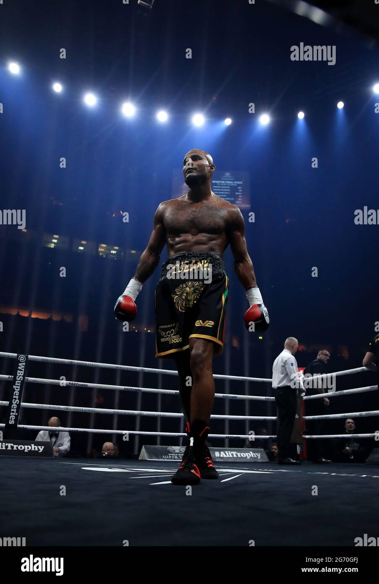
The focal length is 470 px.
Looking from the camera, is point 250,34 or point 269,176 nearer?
point 250,34

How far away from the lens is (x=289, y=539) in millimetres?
726

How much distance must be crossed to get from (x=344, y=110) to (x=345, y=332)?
209 inches

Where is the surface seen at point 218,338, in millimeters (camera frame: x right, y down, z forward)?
(126, 200, 2039)

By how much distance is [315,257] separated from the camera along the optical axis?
38.5ft

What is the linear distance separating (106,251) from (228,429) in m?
5.30

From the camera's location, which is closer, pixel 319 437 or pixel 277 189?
pixel 319 437

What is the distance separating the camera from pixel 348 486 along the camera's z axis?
5.65 ft

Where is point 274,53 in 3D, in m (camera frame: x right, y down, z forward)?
(1.59, -4.48, 8.83)

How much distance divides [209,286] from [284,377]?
249 cm

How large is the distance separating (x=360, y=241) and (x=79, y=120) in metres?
7.20

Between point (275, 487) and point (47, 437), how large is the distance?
365cm

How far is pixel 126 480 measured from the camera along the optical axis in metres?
1.70

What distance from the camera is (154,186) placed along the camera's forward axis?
11.6m

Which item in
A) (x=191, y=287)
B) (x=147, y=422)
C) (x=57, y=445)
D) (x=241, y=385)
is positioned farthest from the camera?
(x=241, y=385)

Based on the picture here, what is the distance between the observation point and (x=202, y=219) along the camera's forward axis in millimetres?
2277

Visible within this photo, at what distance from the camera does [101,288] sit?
11.8m

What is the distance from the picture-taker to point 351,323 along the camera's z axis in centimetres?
1195

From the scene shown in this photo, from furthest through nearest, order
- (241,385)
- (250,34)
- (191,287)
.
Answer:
1. (241,385)
2. (250,34)
3. (191,287)

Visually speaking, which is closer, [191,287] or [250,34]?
[191,287]

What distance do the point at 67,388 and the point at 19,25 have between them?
689 centimetres

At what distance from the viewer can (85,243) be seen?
11.8 m

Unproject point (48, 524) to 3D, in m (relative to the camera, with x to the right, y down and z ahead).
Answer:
(-0.24, 0.39, 0.78)
